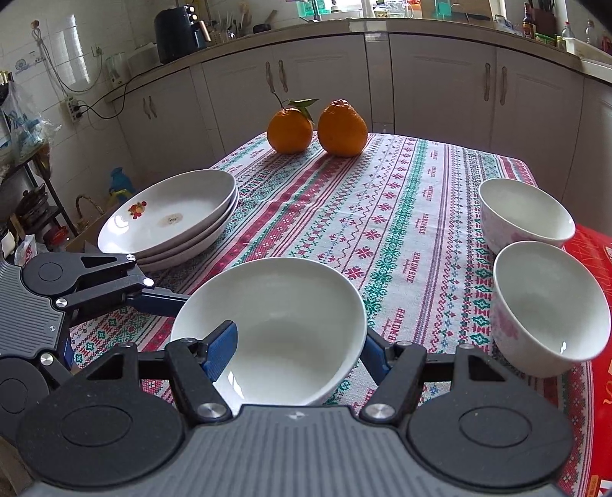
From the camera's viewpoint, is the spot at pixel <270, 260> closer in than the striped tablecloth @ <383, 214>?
Yes
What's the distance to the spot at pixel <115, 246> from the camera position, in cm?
Approximately 29.0 centimeters
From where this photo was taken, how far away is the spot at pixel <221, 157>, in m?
Approximately 1.385 meters
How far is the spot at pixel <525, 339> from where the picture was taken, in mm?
Approximately 122 millimeters
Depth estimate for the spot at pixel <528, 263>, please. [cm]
Approximately 17.0 centimeters
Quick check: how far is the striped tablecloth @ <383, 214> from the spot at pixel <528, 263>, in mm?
Approximately 172 millimeters
